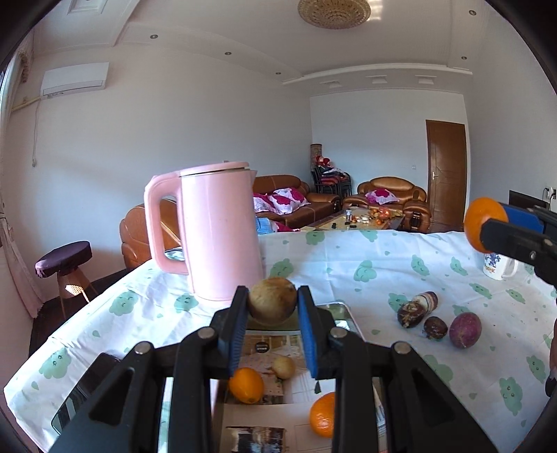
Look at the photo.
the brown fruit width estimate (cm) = 2.5
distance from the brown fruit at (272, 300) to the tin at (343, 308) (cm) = 18.2
